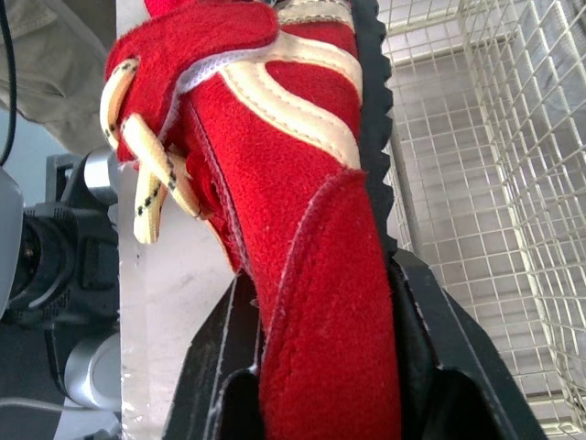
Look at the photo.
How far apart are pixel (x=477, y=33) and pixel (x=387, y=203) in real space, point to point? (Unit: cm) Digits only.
21.3

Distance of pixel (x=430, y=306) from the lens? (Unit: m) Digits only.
0.065

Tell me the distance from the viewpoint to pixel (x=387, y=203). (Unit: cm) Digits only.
8.8

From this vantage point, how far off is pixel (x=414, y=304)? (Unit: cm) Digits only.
6.6

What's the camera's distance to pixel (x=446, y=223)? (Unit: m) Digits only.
0.220

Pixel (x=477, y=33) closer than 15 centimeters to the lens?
no

